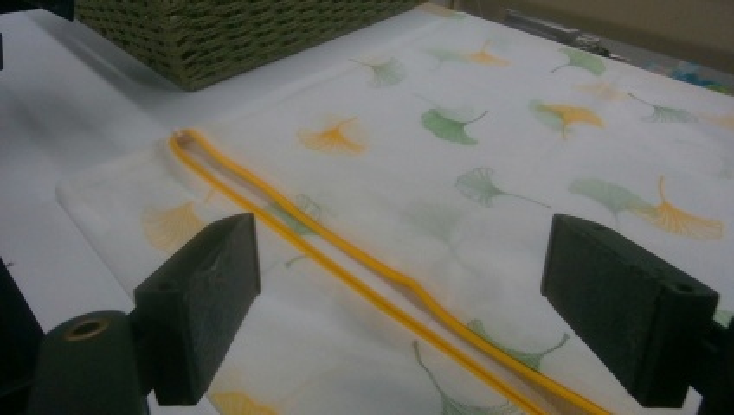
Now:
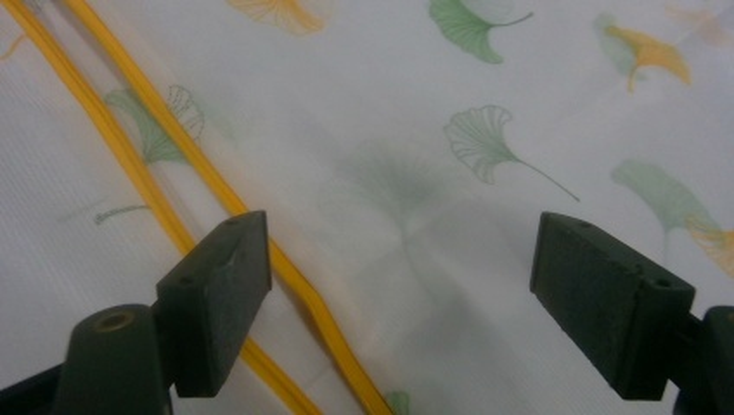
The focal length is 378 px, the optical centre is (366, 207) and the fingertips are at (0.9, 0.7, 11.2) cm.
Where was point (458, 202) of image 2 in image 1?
[475, 221]
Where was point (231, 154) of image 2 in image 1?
[338, 224]
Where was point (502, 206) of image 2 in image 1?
[503, 219]
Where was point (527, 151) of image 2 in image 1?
[509, 187]
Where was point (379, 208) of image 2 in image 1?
[431, 234]
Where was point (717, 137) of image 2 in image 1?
[633, 154]
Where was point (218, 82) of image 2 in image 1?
[320, 188]
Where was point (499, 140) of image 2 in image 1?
[490, 185]
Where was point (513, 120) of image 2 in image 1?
[494, 172]
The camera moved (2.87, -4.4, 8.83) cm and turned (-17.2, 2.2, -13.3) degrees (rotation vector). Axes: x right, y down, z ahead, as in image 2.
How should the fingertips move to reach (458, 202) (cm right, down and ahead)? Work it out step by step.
Match in image 1: (475, 221)
Lens distortion: small
Without the rotation = (475, 221) rotated by (17.2, -2.2, 13.3) degrees = (469, 131)
Parallax in y = 131 − 202 = -71 px
Pixels from centre = 131 − 207 = -76 px
Depth = (focal length × move down − pixels from centre × move ahead) ÷ parallax = (378 × (-4.4) − (-76) × 8.83) ÷ (-71) = (-1663.2 − (-671.08)) ÷ (-71) = -992.12 ÷ (-71) = 14.0 cm
Right of the camera = (x − centre x) × depth ÷ focal length = (458 − 366) × 14.0 ÷ 378 = 3.4 cm
Down from the camera = (y − centre y) × depth ÷ focal length = (202 − 207) × 14.0 ÷ 378 = -0.2 cm
From the fingertips = (right, down, depth) − fingertips = (3.4, -0.2, 14.0) − (0.9, 0.7, 11.2) = (2.5, -0.9, 2.8) cm
Between the fingers? no
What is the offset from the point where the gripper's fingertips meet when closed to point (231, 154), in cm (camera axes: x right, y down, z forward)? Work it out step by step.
Match in image 1: (338, 224)
Lens distortion: small
Without the rotation = (338, 224) rotated by (17.2, -2.2, 13.3) degrees = (332, 100)
Parallax in x = 332 − 231 = 101 px
Pixels from centre = 332 − 366 = -34 px
Depth = (focal length × move right − pixels from centre × move ahead) ÷ parallax = (378 × 2.87 − (-34) × 8.83) ÷ 101 = (1084.86 − (-300.22)) ÷ 101 = 1385.08 ÷ 101 = 13.7 cm
Right of the camera = (x − centre x) × depth ÷ focal length = (231 − 366) × 13.7 ÷ 378 = -4.9 cm
Down from the camera = (y − centre y) × depth ÷ focal length = (154 − 207) × 13.7 ÷ 378 = -1.9 cm
From the fingertips = (right, down, depth) − fingertips = (-4.9, -1.9, 13.7) − (0.9, 0.7, 11.2) = (-5.8, -2.6, 2.5) cm
Between the fingers? no
